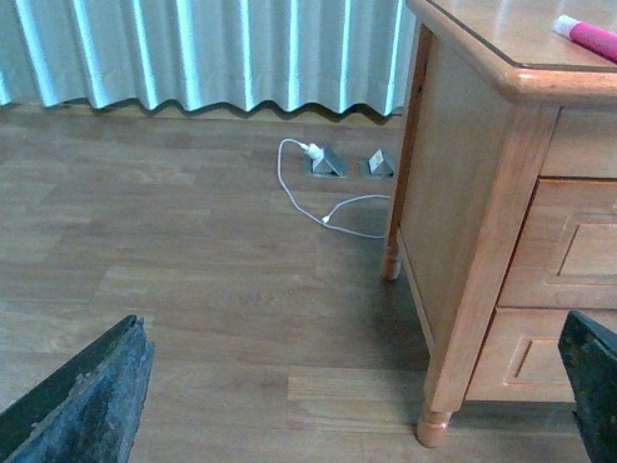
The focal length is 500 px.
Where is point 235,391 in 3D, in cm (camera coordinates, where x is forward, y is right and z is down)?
(75.7, -11.1, 24.3)

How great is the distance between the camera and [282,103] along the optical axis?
1711 mm

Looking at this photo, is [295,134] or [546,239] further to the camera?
[295,134]

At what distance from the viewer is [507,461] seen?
0.665m

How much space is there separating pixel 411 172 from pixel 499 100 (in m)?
0.405

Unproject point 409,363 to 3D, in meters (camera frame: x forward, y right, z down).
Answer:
(0.813, 0.165, 0.215)

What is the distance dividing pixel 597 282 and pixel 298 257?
63.2cm

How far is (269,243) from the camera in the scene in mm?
1090

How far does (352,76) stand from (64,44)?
933mm

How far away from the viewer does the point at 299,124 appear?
1.701 meters

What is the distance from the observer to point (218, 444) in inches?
26.68

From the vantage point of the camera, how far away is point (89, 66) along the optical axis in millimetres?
1583

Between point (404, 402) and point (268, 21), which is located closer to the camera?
point (404, 402)

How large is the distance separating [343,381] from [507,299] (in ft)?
1.133

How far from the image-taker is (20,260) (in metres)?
1.010

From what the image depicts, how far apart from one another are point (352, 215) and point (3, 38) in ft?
4.176

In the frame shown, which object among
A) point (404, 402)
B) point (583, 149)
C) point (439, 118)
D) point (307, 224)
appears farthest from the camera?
point (307, 224)

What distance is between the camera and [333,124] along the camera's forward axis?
5.621 feet

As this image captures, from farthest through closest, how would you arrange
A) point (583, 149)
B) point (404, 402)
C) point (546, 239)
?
point (404, 402)
point (546, 239)
point (583, 149)

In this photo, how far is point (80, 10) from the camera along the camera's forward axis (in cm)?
148.6

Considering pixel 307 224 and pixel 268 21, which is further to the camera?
pixel 268 21

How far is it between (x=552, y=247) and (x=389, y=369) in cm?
39.8

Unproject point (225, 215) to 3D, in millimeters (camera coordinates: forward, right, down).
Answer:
(1184, -196, -37)
